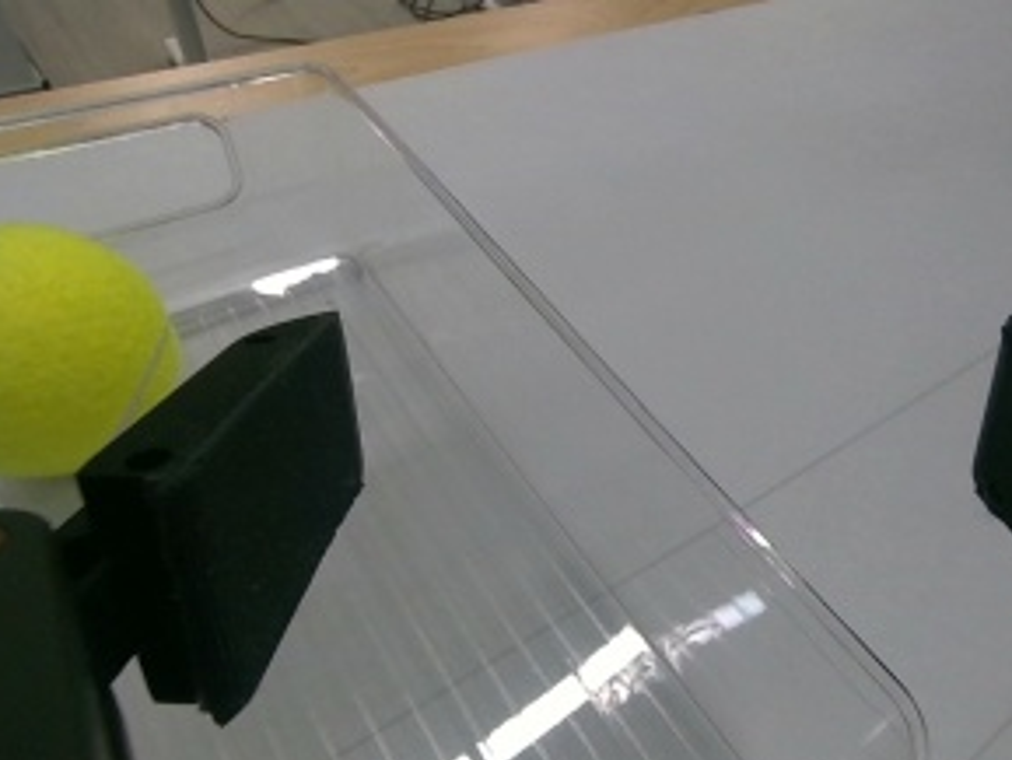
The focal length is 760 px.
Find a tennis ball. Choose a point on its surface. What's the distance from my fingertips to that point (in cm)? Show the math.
Where the fingertips would meet: at (653, 387), depth ≈ 10.8 cm
Tennis ball: at (29, 348), depth ≈ 17.6 cm
Ahead = object depth - fingertip depth = 17.6 - 10.8 = 6.8 cm
Right of the fingertips ≈ -14.3 cm
Down from the fingertips ≈ -1.2 cm
Total distance = sqrt(ahead^2 + right^2 + down^2) = sqrt(6.8^2 + (-14.3)^2 + (-1.2)^2) = 15.9 cm
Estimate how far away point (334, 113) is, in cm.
25.6
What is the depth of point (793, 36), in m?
0.486
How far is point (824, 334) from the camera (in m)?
0.300
